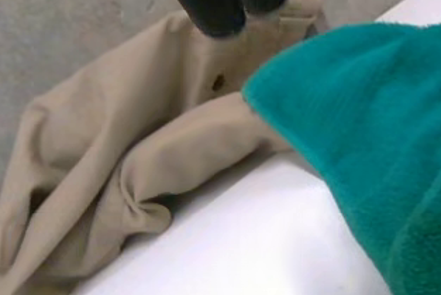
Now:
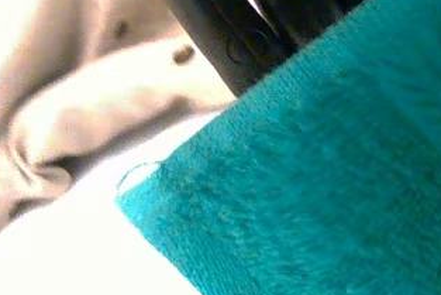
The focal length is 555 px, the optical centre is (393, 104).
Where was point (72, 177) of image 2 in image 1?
[171, 213]
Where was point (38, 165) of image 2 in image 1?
[142, 201]
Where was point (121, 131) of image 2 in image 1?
[213, 173]
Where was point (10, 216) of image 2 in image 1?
[120, 248]
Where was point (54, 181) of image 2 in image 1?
[155, 216]
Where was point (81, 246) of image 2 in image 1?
[173, 273]
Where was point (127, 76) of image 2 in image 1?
[218, 120]
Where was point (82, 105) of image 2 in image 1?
[180, 146]
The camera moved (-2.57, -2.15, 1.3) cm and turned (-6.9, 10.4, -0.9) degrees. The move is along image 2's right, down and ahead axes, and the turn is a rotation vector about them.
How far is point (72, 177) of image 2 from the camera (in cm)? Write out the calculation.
Same point in image 1: (171, 213)
Lens distortion: small
Without the rotation = (171, 213) rotated by (6.9, -10.4, 0.9) degrees = (47, 147)
Parallax in y = 147 - 177 = -30 px
Pixels from centre = 147 - 104 = 43 px
Depth = (focal length · move down - pixels from centre · move ahead) / parallax = (555 · (-2.15) - 43 · 1.3) / (-30) = (-1193.25 - 55.9) / (-30) = -1249.15 / (-30) = 41.6 cm
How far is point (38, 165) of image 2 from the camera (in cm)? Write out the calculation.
Same point in image 1: (142, 201)
Lens distortion: small
Without the rotation = (142, 201) rotated by (6.9, -10.4, 0.9) degrees = (12, 135)
Parallax in y = 135 - 165 = -30 px
Pixels from centre = 135 - 104 = 31 px
Depth = (focal length · move down - pixels from centre · move ahead) / parallax = (555 · (-2.15) - 31 · 1.3) / (-30) = (-1193.25 - 40.3) / (-30) = -1233.55 / (-30) = 41.1 cm
